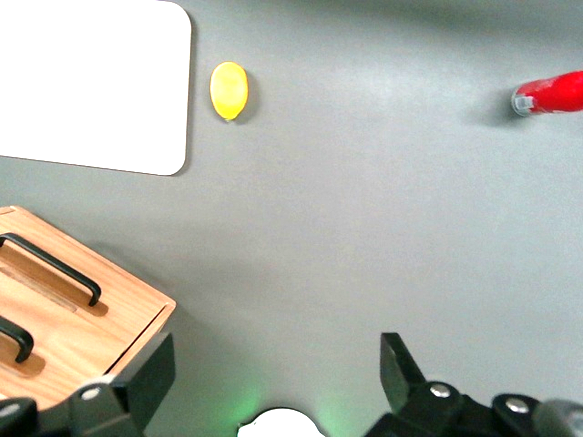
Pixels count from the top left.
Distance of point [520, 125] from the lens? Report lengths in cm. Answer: Approx. 57.7 cm.
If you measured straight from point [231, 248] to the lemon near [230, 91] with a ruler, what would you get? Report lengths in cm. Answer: Approx. 27.2 cm.
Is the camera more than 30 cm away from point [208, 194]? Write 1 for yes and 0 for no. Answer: 1
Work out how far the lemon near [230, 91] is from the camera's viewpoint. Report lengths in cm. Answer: Approx. 53.7 cm.
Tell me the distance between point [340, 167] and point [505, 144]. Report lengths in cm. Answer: Approx. 27.9 cm.
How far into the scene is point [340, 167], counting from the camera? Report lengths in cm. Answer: Approx. 60.1 cm.
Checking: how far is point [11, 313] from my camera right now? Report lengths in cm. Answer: Approx. 43.4 cm.
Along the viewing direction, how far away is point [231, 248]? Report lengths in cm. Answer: Approx. 64.1 cm.
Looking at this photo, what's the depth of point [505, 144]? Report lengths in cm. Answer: Approx. 58.5 cm.
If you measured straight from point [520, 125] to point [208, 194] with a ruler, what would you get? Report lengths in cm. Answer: Approx. 54.1 cm.
